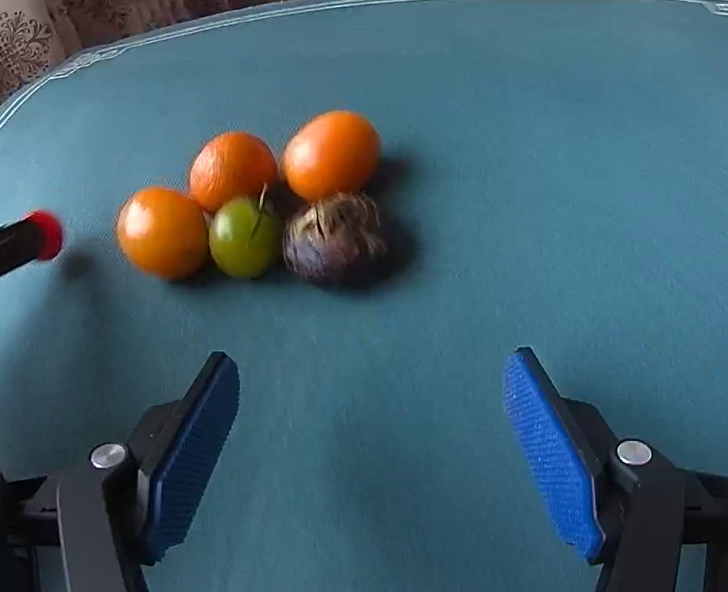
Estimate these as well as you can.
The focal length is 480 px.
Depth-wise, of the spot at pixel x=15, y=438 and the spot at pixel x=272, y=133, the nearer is the spot at pixel x=15, y=438.
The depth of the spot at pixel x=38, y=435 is 6.2 inches.
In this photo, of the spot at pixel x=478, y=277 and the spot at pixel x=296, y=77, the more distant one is the spot at pixel x=296, y=77.
